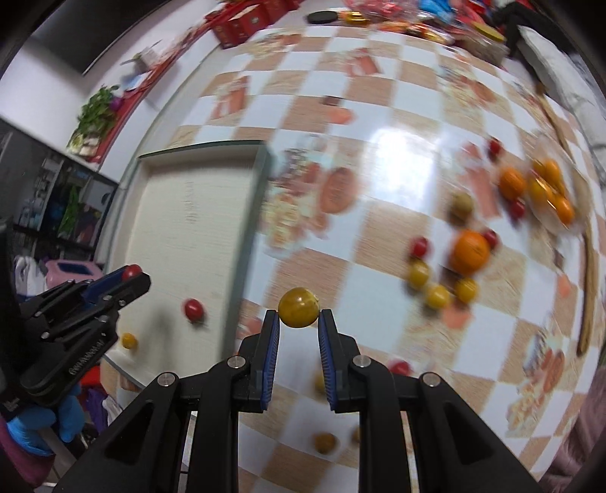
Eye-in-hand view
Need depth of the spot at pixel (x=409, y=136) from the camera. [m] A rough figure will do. It's roughly 0.21 m from the lens.
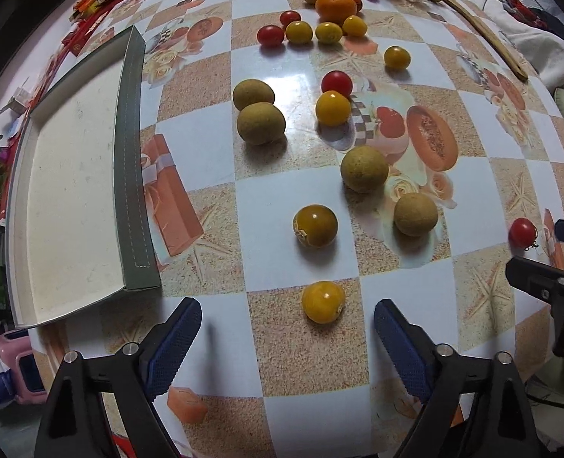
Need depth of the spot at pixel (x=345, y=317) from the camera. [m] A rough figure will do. It's roughly 0.12 m from the lens.
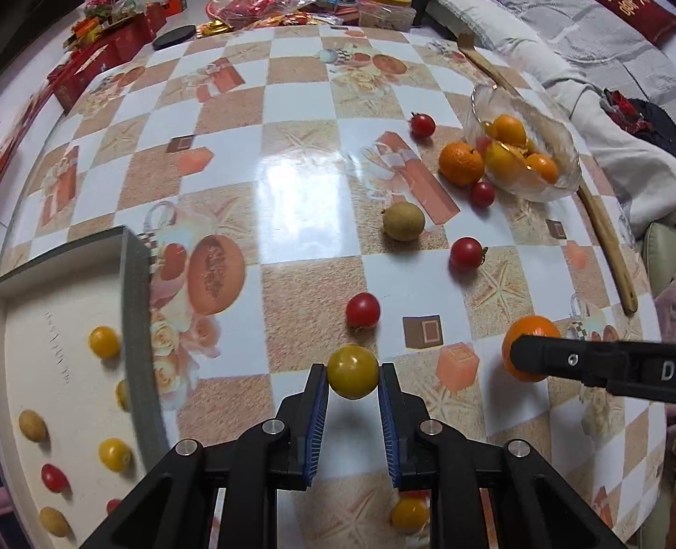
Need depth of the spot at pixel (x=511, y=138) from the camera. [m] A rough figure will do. It's roughly 0.21 m from the lens.
